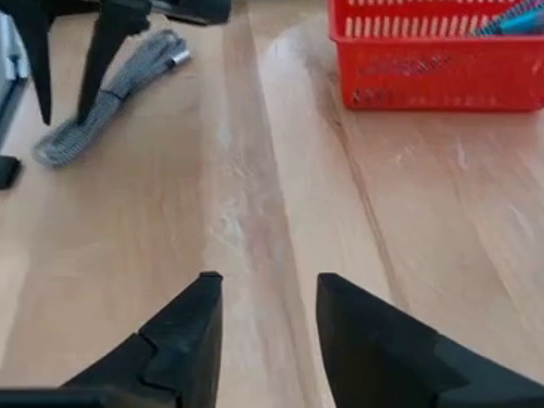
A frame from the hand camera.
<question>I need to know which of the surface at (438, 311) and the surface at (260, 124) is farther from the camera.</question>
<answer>the surface at (260, 124)</answer>
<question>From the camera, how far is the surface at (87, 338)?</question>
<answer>approx. 8.4 inches</answer>
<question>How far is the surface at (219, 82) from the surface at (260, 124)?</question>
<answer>approx. 2.4 inches</answer>
